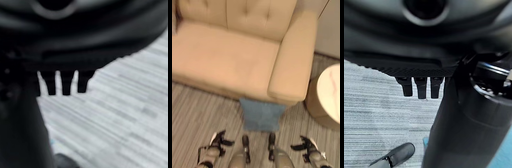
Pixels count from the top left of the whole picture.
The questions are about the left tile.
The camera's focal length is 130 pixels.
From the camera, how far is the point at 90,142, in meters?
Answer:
Roughly 0.571 meters
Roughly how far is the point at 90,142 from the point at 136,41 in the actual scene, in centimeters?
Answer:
Roughly 57.8 centimeters
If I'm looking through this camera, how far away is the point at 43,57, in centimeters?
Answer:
Roughly 6.3 centimeters
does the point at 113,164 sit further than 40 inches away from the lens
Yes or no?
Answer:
No
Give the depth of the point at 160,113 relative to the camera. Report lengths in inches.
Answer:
Roughly 24.4 inches
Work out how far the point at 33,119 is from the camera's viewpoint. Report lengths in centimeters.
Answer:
Roughly 9.2 centimeters
